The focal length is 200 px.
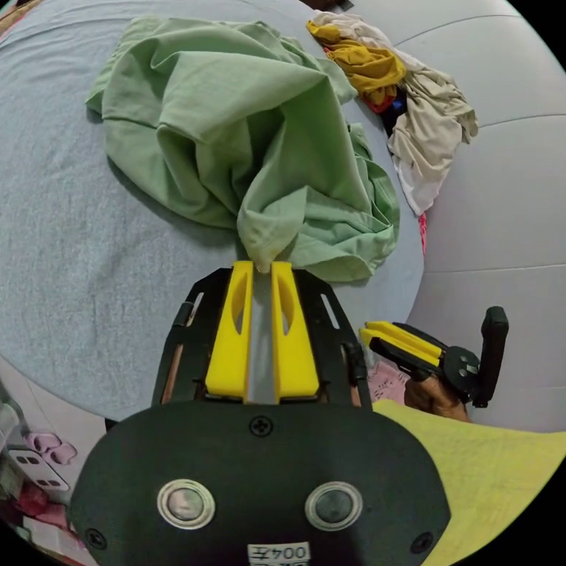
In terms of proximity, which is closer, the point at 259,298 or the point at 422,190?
the point at 259,298

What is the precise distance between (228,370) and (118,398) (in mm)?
130

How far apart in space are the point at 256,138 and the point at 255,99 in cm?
4.7

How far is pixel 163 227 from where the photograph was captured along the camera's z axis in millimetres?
135

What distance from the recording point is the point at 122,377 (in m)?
0.115

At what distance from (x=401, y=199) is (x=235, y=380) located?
1.897 feet

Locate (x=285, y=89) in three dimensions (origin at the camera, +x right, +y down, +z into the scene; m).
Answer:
(0.005, -0.119, 0.092)

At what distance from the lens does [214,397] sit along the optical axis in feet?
0.201

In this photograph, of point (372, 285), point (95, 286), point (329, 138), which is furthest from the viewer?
point (372, 285)

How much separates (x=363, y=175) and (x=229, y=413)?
31.2 cm

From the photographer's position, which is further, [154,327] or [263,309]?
[263,309]

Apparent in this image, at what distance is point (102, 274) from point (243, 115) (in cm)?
14.0

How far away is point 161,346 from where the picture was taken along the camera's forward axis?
13.6cm

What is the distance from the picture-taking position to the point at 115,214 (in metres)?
0.111

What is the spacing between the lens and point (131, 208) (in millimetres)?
118

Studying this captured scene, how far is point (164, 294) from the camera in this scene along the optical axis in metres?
0.138

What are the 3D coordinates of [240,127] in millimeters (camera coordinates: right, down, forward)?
(-26, -104, 111)

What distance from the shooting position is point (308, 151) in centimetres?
16.7

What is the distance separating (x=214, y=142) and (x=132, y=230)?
0.086 m

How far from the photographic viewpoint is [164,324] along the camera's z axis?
13.8 centimetres

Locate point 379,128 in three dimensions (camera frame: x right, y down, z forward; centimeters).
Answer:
(27.8, -41.0, 42.8)

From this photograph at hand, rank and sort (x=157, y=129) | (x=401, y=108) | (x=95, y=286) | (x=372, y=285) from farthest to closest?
(x=401, y=108), (x=372, y=285), (x=95, y=286), (x=157, y=129)

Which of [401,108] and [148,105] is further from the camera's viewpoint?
[401,108]
